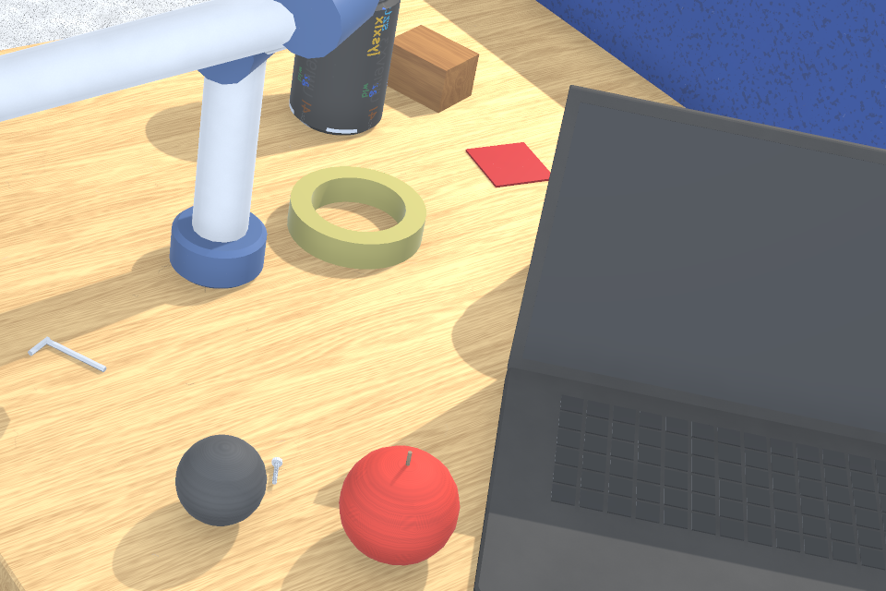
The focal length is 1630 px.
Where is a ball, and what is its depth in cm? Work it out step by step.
Pixel: (221, 480)
Edges: (175, 480), (266, 480)
Span in the image = 266 - 175 = 91 px
Physical span ≈ 5.5 cm
Distance = focal length · physical span / span in the image = 1630 · 5.5 / 91 = 98.5 cm
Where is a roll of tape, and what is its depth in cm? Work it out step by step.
Pixel: (352, 242)
Edges: (289, 206), (423, 228)
Span in the image = √((423 - 289)² + (228 - 206)²) = 136 px
Physical span ≈ 10.7 cm
Distance = focal length · physical span / span in the image = 1630 · 10.7 / 136 = 128.2 cm
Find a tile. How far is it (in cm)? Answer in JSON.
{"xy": [509, 164], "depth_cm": 142.3}
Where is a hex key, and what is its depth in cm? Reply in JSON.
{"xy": [66, 352], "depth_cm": 112.9}
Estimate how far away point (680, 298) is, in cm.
115.1
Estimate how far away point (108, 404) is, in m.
1.10
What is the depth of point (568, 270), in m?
1.15
